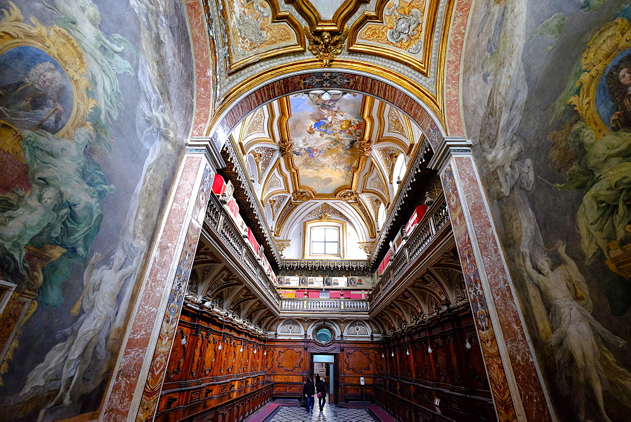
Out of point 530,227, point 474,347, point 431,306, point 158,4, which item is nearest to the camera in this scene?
point 530,227

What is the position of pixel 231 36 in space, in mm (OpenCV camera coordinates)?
(-2013, -4185, 6672)

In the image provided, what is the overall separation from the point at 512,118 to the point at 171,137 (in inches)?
229

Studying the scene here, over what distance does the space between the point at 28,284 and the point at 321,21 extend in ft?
23.7

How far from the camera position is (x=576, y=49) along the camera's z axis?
116 inches

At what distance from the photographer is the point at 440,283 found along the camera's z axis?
755cm

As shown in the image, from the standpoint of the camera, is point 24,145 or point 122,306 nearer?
point 24,145

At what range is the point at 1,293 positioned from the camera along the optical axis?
7.42ft

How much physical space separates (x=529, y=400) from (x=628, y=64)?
12.8ft

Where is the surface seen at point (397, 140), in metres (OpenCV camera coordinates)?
(3.22, -2.75, 10.83)

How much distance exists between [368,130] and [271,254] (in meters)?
8.24

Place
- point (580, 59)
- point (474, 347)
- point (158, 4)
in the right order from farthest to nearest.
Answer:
1. point (474, 347)
2. point (158, 4)
3. point (580, 59)

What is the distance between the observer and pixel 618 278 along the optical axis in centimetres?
242

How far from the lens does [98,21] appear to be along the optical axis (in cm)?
342

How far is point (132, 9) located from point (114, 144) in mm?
2145

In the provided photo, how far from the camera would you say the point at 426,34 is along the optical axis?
21.4 ft

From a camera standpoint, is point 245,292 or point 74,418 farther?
point 245,292

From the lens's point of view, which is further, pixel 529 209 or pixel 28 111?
pixel 529 209

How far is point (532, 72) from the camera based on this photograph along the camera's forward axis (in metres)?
3.68

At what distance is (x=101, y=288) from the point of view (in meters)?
3.50

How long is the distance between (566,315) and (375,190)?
12.3 meters

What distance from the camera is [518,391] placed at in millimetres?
3688

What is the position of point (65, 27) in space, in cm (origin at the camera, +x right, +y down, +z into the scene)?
(-261, -192, 290)
